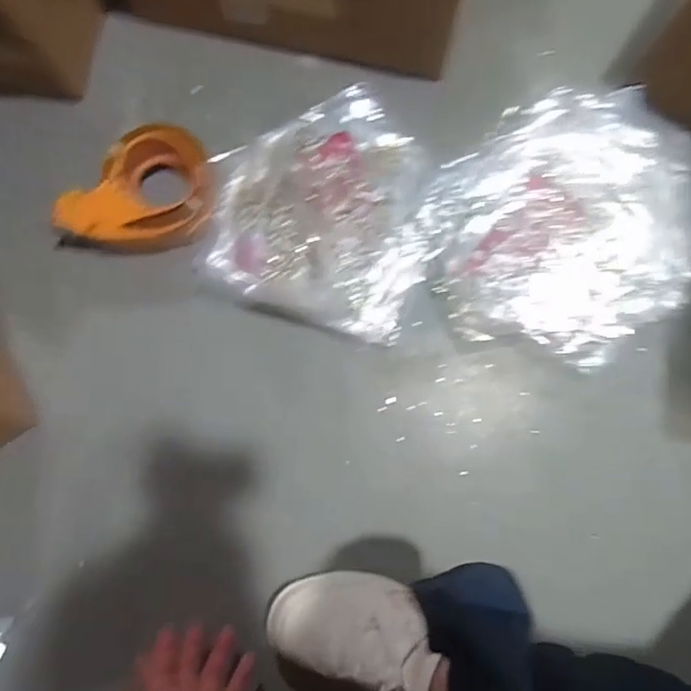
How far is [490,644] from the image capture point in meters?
0.330

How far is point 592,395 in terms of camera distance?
0.616 m

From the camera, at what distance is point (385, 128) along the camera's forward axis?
0.589m

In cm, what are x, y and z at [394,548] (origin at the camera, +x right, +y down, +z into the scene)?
(4.8, 20.3, 57.1)

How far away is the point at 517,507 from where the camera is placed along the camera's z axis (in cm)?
60.6

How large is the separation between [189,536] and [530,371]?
38.7 cm

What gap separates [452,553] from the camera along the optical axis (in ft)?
1.948

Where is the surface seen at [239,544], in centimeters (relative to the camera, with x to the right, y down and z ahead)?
(-10.9, 20.5, 58.7)

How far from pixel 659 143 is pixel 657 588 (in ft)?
1.480

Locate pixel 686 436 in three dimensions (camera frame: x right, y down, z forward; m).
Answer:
(0.350, 0.095, 0.597)

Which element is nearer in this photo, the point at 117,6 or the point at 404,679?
the point at 404,679

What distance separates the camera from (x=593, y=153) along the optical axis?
57.8 cm

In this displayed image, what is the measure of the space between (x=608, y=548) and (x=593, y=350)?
22.2cm

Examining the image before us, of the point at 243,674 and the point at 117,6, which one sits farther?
the point at 117,6

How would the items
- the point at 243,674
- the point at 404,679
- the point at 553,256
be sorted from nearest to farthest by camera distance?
the point at 404,679
the point at 243,674
the point at 553,256

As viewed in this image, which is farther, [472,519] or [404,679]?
[472,519]

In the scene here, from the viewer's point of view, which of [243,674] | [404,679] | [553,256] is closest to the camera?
[404,679]

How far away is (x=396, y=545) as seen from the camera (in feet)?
1.877

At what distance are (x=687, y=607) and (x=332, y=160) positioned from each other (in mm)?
573

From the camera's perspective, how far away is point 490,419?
60.4 centimetres

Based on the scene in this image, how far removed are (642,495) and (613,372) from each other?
13.3 cm

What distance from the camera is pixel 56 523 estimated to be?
1.937ft

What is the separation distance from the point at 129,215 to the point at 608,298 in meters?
0.475
